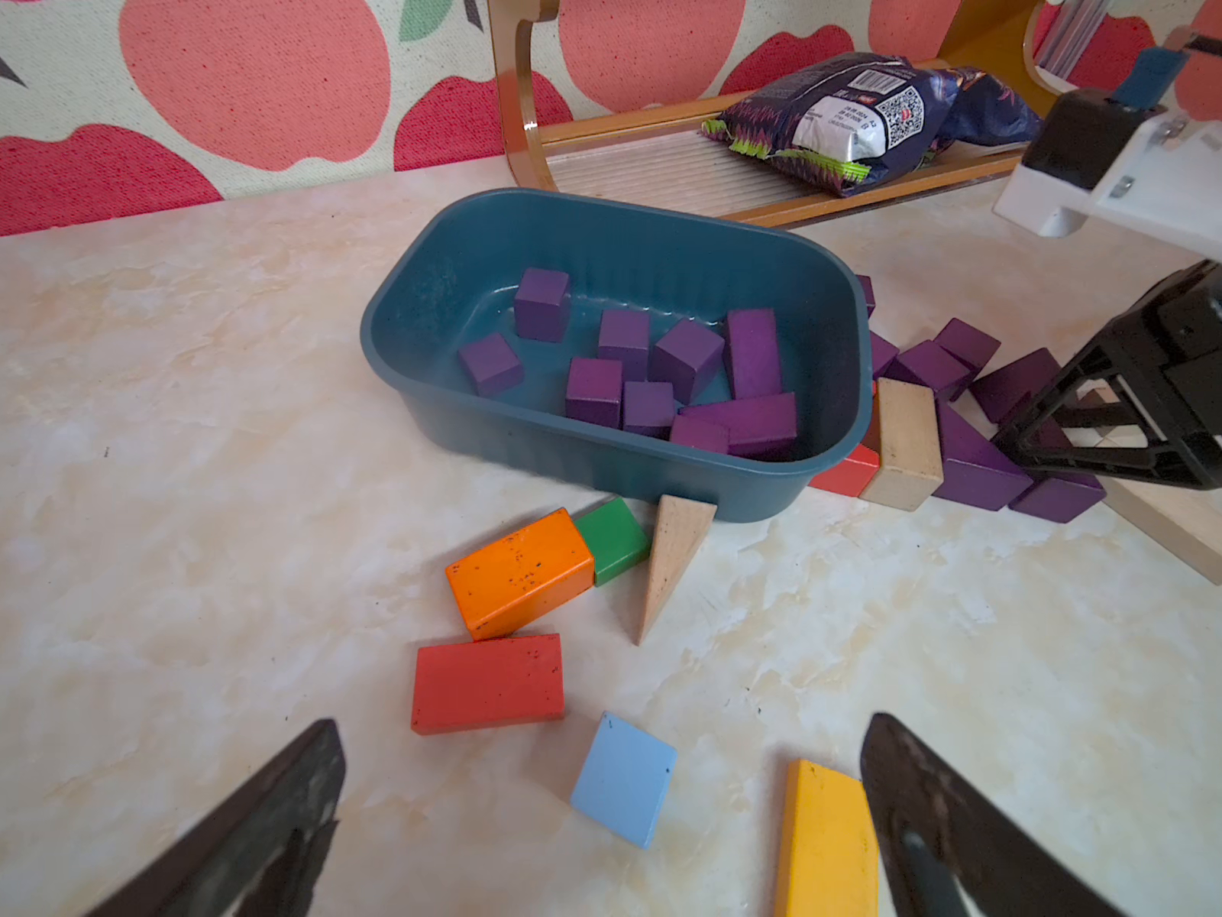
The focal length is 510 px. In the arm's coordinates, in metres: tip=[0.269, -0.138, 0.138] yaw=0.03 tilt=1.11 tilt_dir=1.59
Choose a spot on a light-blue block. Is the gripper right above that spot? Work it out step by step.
Light-blue block: at (622, 781)
Going straight down, the gripper lands at: (593, 794)
Offset right in the image ≈ 0.011 m
Offset up in the image ≈ 0.004 m
Image right, in the arm's axes = (cos(yaw), sin(yaw)) = (cos(0.03), sin(0.03)) = (1.000, 0.030)
Image up, in the arm's axes = (-sin(yaw), cos(yaw)) = (-0.030, 1.000)
Move = offset right × image right + offset up × image up = 0.011 × (1.000, 0.030) + 0.004 × (-0.030, 1.000) = (0.011, 0.004) m
New position = tip + move = (0.269, -0.138) + (0.011, 0.004) = (0.280, -0.134) m
Distance to move = √(0.011² + 0.004²) = 0.012 m
Lined up (within 0.02 m)? 0.012 < 0.02, so yes
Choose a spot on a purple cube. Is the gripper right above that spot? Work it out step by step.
Purple cube: at (689, 351)
Going straight down, the gripper lands at: (593, 794)
Offset right in the image ≈ 0.054 m
Offset up in the image ≈ 0.197 m
Image right, in the arm's axes = (cos(yaw), sin(yaw)) = (cos(0.03), sin(0.03)) = (1.000, 0.030)
Image up, in the arm's axes = (-sin(yaw), cos(yaw)) = (-0.030, 1.000)
Move = offset right × image right + offset up × image up = 0.054 × (1.000, 0.030) + 0.197 × (-0.030, 1.000) = (0.048, 0.199) m
New position = tip + move = (0.269, -0.138) + (0.048, 0.199) = (0.317, 0.061) m
Distance to move = √(0.048² + 0.199²) = 0.205 m
Lined up (within 0.02 m)? 0.205 ≥ 0.02, so no
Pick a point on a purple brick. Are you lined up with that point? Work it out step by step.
Purple brick: at (490, 361)
Going straight down, the gripper lands at: (593, 794)
Offset right in the image ≈ -0.061 m
Offset up in the image ≈ 0.206 m
Image right, in the arm's axes = (cos(yaw), sin(yaw)) = (cos(0.03), sin(0.03)) = (1.000, 0.030)
Image up, in the arm's axes = (-sin(yaw), cos(yaw)) = (-0.030, 1.000)
Move = offset right × image right + offset up × image up = -0.061 × (1.000, 0.030) + 0.206 × (-0.030, 1.000) = (-0.067, 0.204) m
New position = tip + move = (0.269, -0.138) + (-0.067, 0.204) = (0.202, 0.066) m
Distance to move = √((-0.067)² + 0.204²) = 0.215 m
Lined up (within 0.02 m)? 0.215 ≥ 0.02, so no
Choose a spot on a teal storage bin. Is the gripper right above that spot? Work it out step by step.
Teal storage bin: at (678, 265)
Going straight down, the gripper lands at: (593, 794)
Offset right in the image ≈ 0.054 m
Offset up in the image ≈ 0.261 m
Image right, in the arm's axes = (cos(yaw), sin(yaw)) = (cos(0.03), sin(0.03)) = (1.000, 0.030)
Image up, in the arm's axes = (-sin(yaw), cos(yaw)) = (-0.030, 1.000)
Move = offset right × image right + offset up × image up = 0.054 × (1.000, 0.030) + 0.261 × (-0.030, 1.000) = (0.046, 0.263) m
New position = tip + move = (0.269, -0.138) + (0.046, 0.263) = (0.315, 0.125) m
Distance to move = √(0.046² + 0.263²) = 0.267 m
Lined up (within 0.02 m)? 0.267 ≥ 0.02, so no
